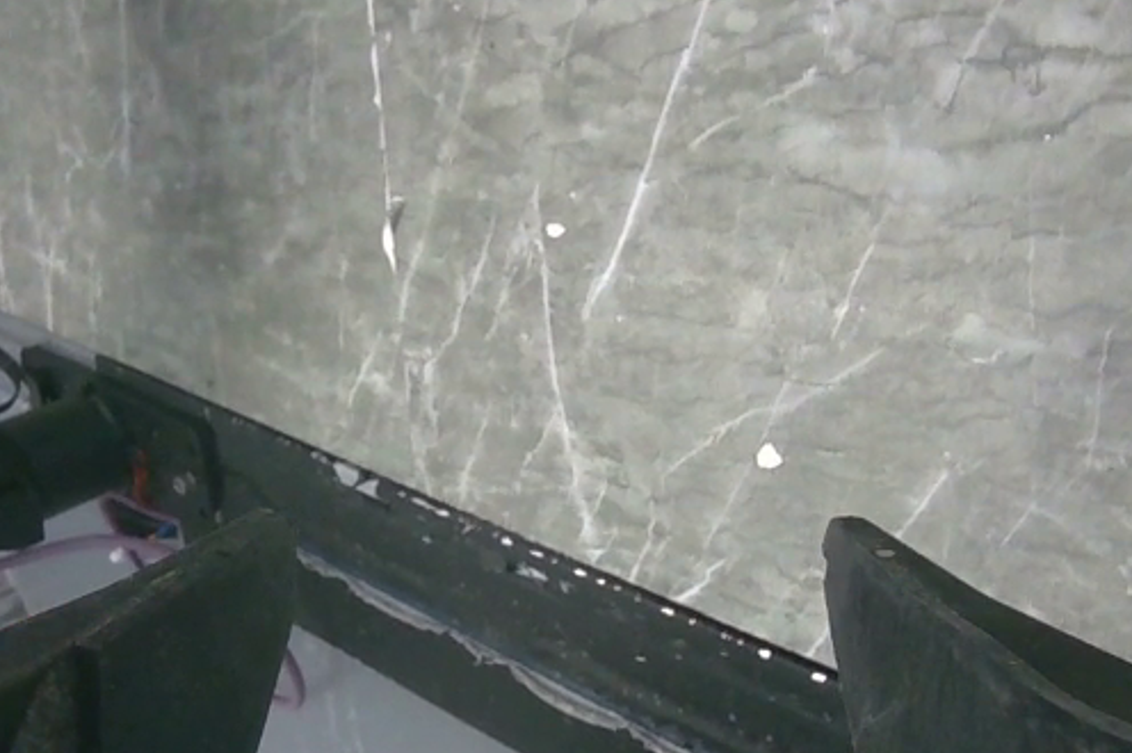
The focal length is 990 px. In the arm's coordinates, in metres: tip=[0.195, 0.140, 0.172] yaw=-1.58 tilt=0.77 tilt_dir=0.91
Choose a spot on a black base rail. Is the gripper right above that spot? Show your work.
Black base rail: at (567, 633)
Where the gripper would land: (945, 275)
Gap right in the picture ≈ -0.133 m
Gap up in the picture ≈ -0.181 m
Picture right, in the arm's axes = (cos(yaw), sin(yaw)) = (cos(-1.58), sin(-1.58)) = (-0.009, -1.000)
Picture up, in the arm's axes = (-sin(yaw), cos(yaw)) = (1.000, -0.009)
Move = gap right · picture right + gap up · picture up = -0.133 · (-0.009, -1.000) + (-0.181) · (1.000, -0.009) = (-0.180, 0.135) m
Target = tip + move = (0.195, 0.140) + (-0.180, 0.135) = (0.015, 0.275) m
Distance to move = √((-0.180)² + 0.135²) = 0.225 m
Lined up (within 0.02 m)? 0.225 ≥ 0.02, so no
